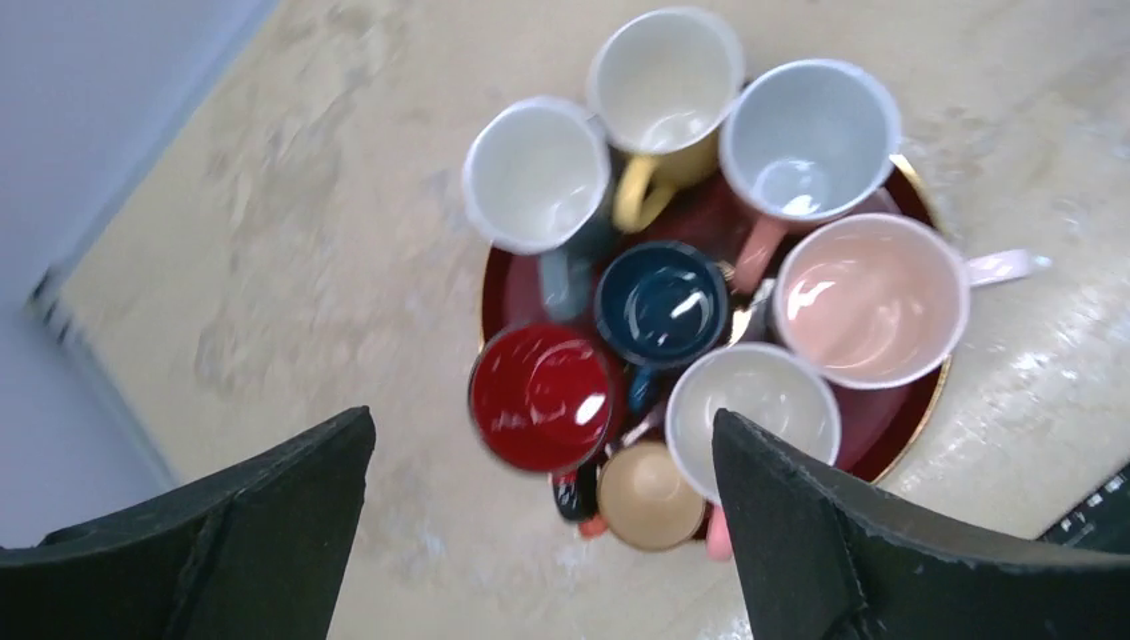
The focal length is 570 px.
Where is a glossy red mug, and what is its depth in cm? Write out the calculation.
Pixel: (547, 398)
Edges: (484, 350), (601, 444)
Size in pixels = √((601 - 484)² + (444 - 350)²) = 150 px
Real size ≈ 8.7 cm
Distance from the camera = focal length · real size / size in pixels = 570 · 8.7 / 150 = 33.1 cm
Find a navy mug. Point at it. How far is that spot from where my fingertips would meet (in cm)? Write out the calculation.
Where the fingertips would meet: at (542, 419), depth ≈ 14.8 cm
Navy mug: at (664, 303), depth ≈ 36.8 cm
Forward = object depth - fingertip depth = 36.8 - 14.8 = 22.0 cm
Right of the fingertips ≈ 6.6 cm
Down from the fingertips ≈ -3.8 cm
Total distance = √(forward² + right² + down²) = √(22.0² + 6.6² + (-3.8)²) = 23.3 cm
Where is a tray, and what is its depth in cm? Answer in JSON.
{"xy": [894, 424], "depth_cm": 34.5}
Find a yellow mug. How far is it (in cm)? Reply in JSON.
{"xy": [664, 83], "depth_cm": 32.4}
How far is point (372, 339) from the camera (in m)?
0.460
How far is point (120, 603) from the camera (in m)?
0.063
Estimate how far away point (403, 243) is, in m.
0.460
